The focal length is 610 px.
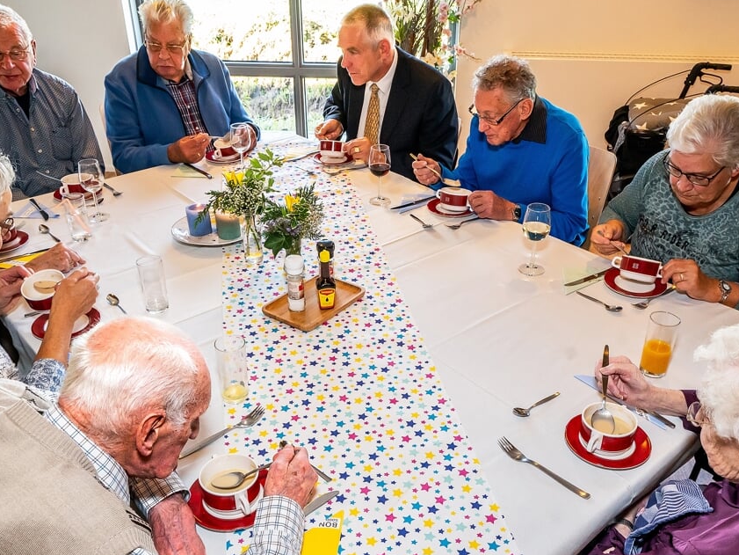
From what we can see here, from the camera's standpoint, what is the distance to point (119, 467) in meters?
1.17

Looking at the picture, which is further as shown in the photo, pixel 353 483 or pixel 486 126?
pixel 486 126

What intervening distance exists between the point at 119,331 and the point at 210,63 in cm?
273

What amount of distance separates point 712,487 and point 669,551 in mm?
257

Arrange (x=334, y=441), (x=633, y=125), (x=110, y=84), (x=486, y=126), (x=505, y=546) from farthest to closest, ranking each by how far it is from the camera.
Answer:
1. (x=633, y=125)
2. (x=110, y=84)
3. (x=486, y=126)
4. (x=334, y=441)
5. (x=505, y=546)

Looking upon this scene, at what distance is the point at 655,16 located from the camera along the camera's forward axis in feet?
15.7

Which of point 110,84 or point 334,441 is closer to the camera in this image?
point 334,441

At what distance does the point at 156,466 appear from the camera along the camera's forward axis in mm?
1213

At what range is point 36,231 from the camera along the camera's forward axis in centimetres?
252

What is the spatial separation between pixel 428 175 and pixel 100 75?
3.68m

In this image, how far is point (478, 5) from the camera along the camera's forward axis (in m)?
4.91

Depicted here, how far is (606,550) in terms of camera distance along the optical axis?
137cm

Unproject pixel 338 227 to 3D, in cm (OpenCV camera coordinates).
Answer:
(-13, -20, 253)

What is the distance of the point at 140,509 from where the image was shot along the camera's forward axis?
131 centimetres

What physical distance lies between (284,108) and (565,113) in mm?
3604

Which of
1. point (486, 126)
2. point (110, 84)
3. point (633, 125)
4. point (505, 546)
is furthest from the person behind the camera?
point (633, 125)

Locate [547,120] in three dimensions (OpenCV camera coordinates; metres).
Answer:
(0.77, -0.68, 2.70)

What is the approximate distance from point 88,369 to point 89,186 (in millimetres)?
1574

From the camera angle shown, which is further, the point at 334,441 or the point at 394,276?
the point at 394,276

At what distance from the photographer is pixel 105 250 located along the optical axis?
235cm

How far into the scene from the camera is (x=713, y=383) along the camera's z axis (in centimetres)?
126

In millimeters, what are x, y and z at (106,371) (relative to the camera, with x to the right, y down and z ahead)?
(-497, 179, 1165)

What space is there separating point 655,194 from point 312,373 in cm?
150
